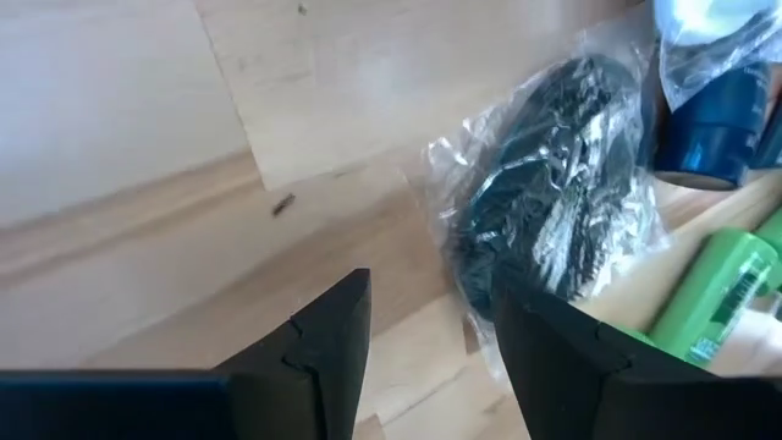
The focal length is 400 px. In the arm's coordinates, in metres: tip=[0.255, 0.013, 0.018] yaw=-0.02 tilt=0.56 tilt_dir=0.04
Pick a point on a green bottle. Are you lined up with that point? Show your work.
Green bottle: pixel (716, 293)
Going straight down, the gripper lands at: (405, 275)
Gap right in the image: about 0.162 m
Gap up in the image: about -0.040 m
Image right, in the arm's axes = (cos(yaw), sin(yaw)) = (cos(-0.02), sin(-0.02)) = (1.000, -0.020)
Image up, in the arm's axes = (-sin(yaw), cos(yaw)) = (0.020, 1.000)
Move = gap right * image right + gap up * image up = 0.162 * (1.000, -0.020) + (-0.040) * (0.020, 1.000) = (0.161, -0.043) m
Goal = tip + move = (0.255, 0.013) + (0.161, -0.043) = (0.416, -0.030) m
Length of the move = sqrt(0.161^2 + (-0.043)^2) = 0.167 m
Lined up (within 0.02 m)? 0.167 >= 0.02, so no
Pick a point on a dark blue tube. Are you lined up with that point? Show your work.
Dark blue tube: pixel (716, 122)
Going straight down, the gripper lands at: (405, 275)
Gap right in the image: about 0.103 m
Gap up in the image: about 0.043 m
Image right, in the arm's axes = (cos(yaw), sin(yaw)) = (cos(-0.02), sin(-0.02)) = (1.000, -0.020)
Image up, in the arm's axes = (-sin(yaw), cos(yaw)) = (0.020, 1.000)
Move = gap right * image right + gap up * image up = 0.103 * (1.000, -0.020) + 0.043 * (0.020, 1.000) = (0.104, 0.041) m
Goal = tip + move = (0.255, 0.013) + (0.104, 0.041) = (0.359, 0.054) m
Length of the move = sqrt(0.104^2 + 0.041^2) = 0.112 m
Lined up (within 0.02 m)? 0.112 >= 0.02, so no
